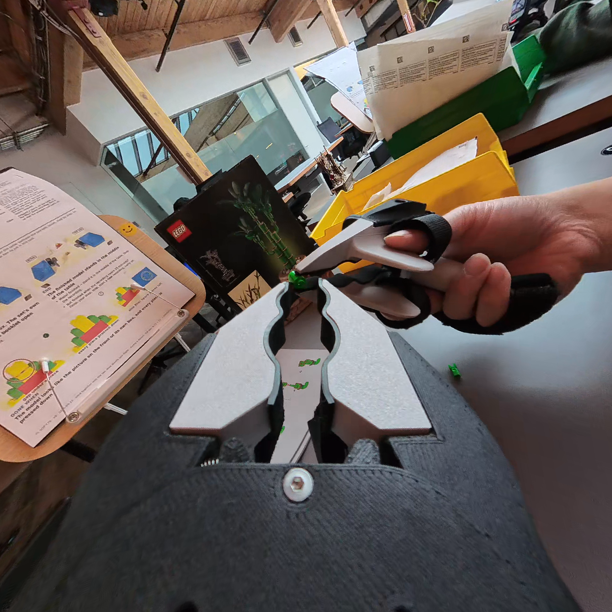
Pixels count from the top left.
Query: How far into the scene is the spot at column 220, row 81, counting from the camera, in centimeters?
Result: 457.3 centimeters
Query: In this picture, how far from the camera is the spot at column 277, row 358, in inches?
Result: 16.8 inches
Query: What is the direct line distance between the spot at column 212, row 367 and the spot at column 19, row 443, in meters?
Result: 0.434 meters
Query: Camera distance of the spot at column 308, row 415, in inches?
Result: 11.8 inches
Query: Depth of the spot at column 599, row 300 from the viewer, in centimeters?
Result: 21.3 centimeters
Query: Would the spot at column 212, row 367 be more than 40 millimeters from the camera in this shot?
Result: yes
